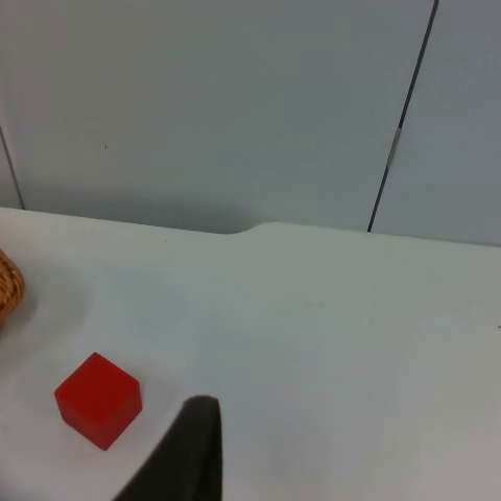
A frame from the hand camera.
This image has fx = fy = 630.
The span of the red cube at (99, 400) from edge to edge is 64 millimetres.
